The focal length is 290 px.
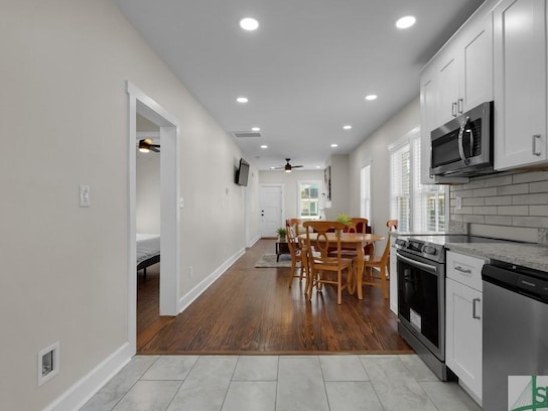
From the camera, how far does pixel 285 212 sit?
34.8 feet

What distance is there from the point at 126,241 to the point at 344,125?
392 cm

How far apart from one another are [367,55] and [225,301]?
3.12 metres

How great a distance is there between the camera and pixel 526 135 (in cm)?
151

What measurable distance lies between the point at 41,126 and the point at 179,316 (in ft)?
7.45

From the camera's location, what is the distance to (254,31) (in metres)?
2.34

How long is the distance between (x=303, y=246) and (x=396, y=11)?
108 inches

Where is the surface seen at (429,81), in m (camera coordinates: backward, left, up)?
(-2.54, -1.41, 1.12)

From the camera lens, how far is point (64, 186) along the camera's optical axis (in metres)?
1.68

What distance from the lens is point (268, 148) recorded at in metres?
6.88

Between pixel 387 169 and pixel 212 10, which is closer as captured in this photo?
pixel 212 10

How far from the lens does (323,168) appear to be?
10248 millimetres

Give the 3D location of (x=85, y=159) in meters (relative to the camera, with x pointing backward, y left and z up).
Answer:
(-1.84, 1.15, 0.28)

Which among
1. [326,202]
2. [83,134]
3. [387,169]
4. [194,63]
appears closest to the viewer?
[83,134]

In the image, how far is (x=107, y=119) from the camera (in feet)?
6.75

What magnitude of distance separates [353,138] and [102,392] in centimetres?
547

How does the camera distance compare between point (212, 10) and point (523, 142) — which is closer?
point (523, 142)

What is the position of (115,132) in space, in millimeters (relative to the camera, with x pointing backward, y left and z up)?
(-2151, 1136, 527)

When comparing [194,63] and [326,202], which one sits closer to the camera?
[194,63]

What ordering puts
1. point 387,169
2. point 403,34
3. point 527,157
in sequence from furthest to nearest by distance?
point 387,169, point 403,34, point 527,157

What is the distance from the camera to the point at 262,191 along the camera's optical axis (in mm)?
10732

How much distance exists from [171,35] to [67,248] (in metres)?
1.83

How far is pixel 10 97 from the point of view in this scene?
1366 millimetres
